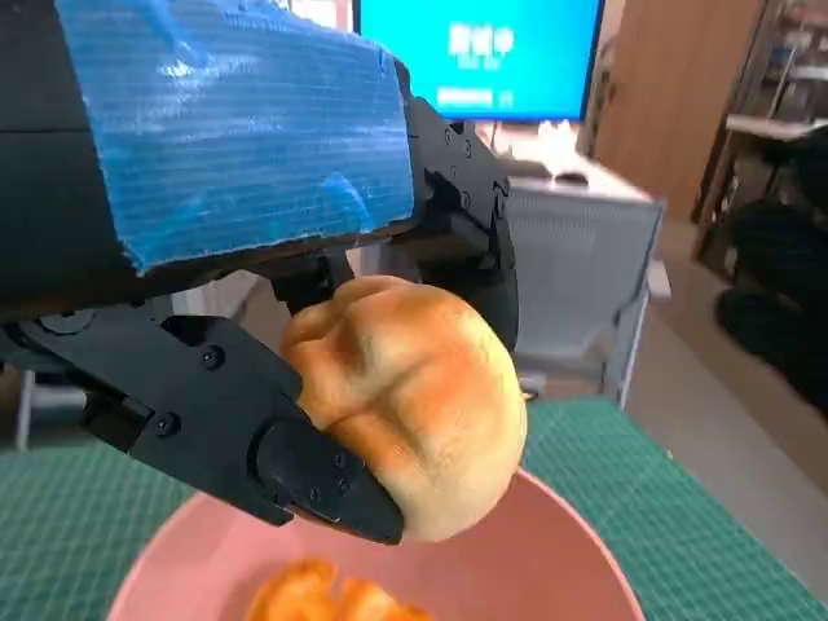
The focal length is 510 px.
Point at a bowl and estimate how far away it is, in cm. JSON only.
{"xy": [569, 550], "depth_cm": 23.7}
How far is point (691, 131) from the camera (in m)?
3.02
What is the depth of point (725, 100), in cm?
294.3
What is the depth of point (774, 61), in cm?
273.1
